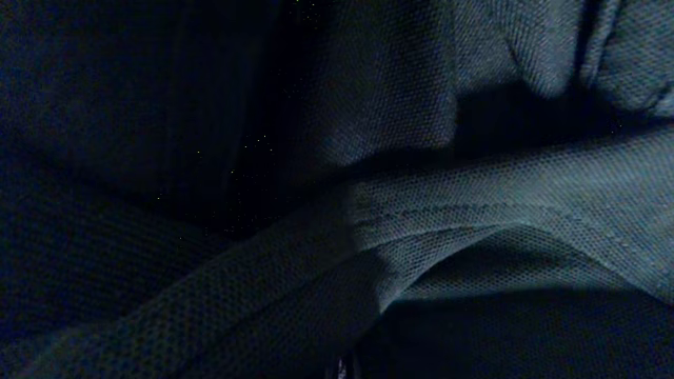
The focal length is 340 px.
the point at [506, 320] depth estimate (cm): 9.0
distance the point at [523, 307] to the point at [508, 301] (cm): 0.4
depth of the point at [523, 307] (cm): 9.1
